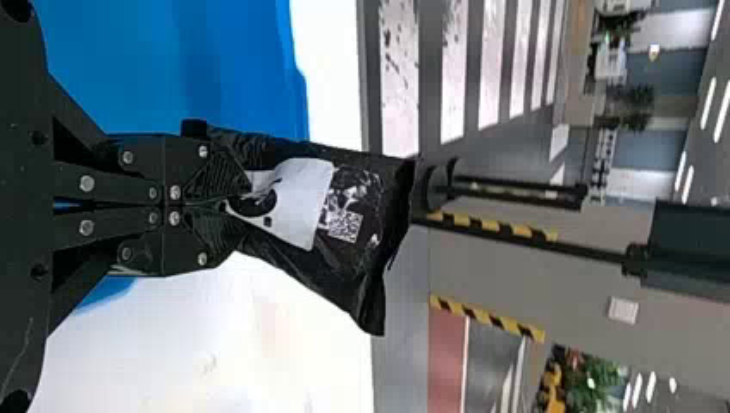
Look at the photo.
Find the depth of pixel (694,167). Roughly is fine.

From the lens, pixel (694,167) is about 825 centimeters away.

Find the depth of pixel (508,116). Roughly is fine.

From the lens, pixel (508,116) is about 379 centimeters away.

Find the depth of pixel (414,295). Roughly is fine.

From the lens, pixel (414,295) is about 255 centimeters away.

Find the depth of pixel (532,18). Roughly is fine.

From the lens, pixel (532,18) is about 397 centimeters away.

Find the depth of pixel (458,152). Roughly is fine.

From the lens, pixel (458,152) is about 284 centimeters away.

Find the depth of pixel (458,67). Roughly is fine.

From the lens, pixel (458,67) is about 259 centimeters away.

